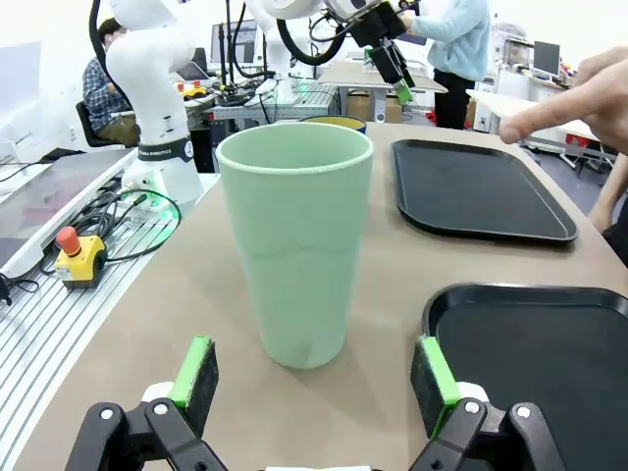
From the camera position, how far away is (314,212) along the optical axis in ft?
0.565

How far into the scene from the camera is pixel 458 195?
19.23 inches

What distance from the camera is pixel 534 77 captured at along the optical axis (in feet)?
9.891

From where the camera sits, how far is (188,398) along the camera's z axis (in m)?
0.094

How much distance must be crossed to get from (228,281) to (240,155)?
6.66 inches

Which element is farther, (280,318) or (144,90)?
(144,90)

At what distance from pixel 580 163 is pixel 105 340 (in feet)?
13.259

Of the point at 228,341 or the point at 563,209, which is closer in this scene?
the point at 228,341

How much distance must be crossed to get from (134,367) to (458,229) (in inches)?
14.40

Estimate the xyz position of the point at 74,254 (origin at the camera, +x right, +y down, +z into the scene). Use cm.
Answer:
(-40.4, 1.8, 49.7)

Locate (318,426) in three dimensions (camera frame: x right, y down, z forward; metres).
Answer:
(0.002, 0.123, 0.219)

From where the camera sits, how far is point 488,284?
12.02 inches

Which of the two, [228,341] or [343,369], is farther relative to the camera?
[228,341]

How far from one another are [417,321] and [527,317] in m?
0.109

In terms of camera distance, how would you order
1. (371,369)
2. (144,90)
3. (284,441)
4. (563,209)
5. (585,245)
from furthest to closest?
(144,90)
(563,209)
(585,245)
(371,369)
(284,441)

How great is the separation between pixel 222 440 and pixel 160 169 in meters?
0.622

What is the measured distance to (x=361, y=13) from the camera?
18.59 inches

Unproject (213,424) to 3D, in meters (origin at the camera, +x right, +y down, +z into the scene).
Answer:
(-0.071, 0.126, 0.218)

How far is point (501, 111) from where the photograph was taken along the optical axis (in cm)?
111.7

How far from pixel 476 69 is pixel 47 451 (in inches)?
83.61

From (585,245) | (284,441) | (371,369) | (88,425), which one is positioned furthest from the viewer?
(585,245)

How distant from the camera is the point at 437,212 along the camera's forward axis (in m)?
0.447

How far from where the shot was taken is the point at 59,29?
6.137ft
